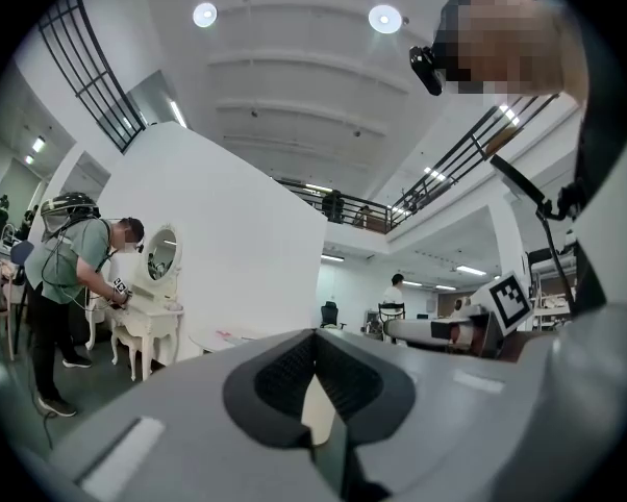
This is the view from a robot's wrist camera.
The range from the camera to pixel column 426, row 246 is 3.1 metres.
The range from the camera to pixel column 343, row 197 is 3.6 metres.
The range from the camera to pixel column 182, row 170 is 1.6 metres.
The range from the camera to pixel column 219, row 159 is 1.7 metres.
The range from the camera to pixel column 265, row 130 is 4.3 metres.
The range from the camera to pixel column 418, row 311 is 5.5 metres.
Pixel column 414, row 182 lies at roughly 5.3 metres from the camera.
distance from pixel column 219, row 159 to pixel column 343, row 197 is roughly 2.7 metres
